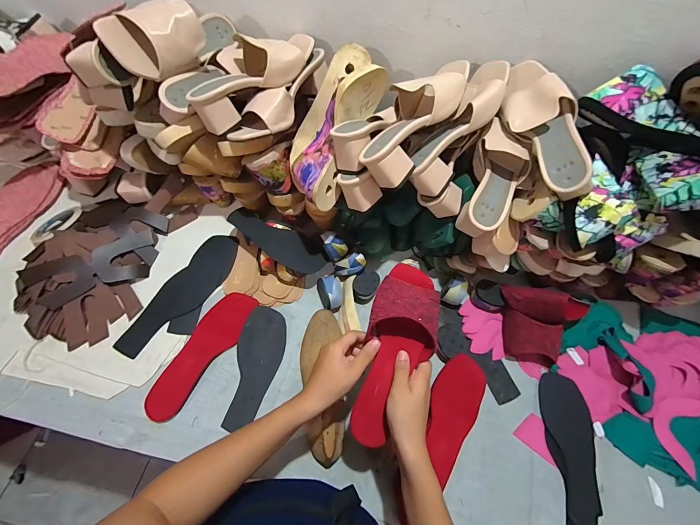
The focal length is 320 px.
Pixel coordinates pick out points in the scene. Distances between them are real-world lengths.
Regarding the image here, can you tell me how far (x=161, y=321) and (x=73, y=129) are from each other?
1.221ft

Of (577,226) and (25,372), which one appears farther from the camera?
(25,372)

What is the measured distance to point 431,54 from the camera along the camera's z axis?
1.774 feet

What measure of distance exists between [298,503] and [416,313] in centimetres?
29.3

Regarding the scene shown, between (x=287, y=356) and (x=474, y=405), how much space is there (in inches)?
13.06

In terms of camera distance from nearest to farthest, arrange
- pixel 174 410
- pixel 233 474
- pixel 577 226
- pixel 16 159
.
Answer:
pixel 233 474 → pixel 577 226 → pixel 174 410 → pixel 16 159

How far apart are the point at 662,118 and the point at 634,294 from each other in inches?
11.95

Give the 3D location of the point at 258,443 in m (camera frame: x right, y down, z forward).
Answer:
(-0.105, 0.206, 0.364)

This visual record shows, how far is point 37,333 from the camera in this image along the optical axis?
55.4 cm

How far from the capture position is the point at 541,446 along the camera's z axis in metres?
0.543

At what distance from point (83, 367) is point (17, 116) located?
0.480 m

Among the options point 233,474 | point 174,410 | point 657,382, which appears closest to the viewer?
point 233,474

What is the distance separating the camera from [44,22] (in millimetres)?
638

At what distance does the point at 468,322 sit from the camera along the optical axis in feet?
2.043

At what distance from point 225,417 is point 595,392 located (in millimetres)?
649

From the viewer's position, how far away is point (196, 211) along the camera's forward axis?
691 mm

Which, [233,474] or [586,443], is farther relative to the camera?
[586,443]

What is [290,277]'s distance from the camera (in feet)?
1.991

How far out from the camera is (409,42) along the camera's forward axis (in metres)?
0.536

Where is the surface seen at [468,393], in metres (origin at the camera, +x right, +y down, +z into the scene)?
(0.197, 0.219, 0.533)

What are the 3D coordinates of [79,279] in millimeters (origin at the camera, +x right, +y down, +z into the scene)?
(-484, 30, 571)

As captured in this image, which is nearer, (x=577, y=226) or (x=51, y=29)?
(x=577, y=226)

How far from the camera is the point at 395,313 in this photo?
0.407m
